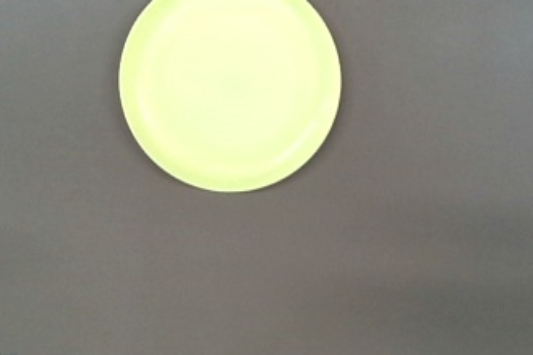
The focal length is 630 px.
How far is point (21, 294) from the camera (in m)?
0.571
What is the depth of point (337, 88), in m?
0.530
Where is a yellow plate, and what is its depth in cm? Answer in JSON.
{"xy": [227, 72], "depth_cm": 53.4}
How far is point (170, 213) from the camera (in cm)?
55.9
